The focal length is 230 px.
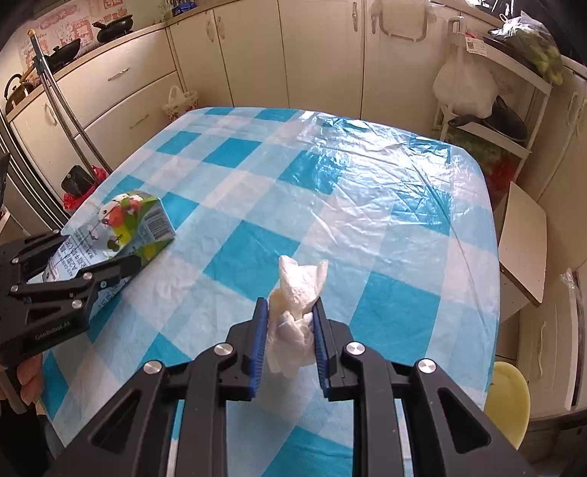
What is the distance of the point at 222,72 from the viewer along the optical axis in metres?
1.010

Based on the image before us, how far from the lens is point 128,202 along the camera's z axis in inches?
5.68

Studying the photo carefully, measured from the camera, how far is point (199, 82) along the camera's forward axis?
3.618ft

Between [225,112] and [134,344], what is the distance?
35.5 centimetres

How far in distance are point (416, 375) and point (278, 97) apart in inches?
49.61

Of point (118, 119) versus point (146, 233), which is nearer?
point (146, 233)

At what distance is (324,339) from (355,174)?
0.175 meters

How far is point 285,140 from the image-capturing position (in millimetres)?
262

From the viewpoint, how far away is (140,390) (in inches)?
1.91

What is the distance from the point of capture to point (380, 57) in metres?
0.670

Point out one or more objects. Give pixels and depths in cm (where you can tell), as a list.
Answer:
- yellow stool (510, 400)
- white shelf rack (508, 143)
- crumpled white tissue (295, 298): 11.3 cm

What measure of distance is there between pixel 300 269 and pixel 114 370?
0.535ft

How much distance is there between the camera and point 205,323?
0.463 feet

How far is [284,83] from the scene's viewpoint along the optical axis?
96.9 cm

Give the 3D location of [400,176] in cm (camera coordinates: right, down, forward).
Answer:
(10.6, -6.2, 20.9)

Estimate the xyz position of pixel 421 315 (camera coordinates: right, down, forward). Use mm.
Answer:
(84, 50, 131)

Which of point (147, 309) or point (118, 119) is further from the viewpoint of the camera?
point (118, 119)
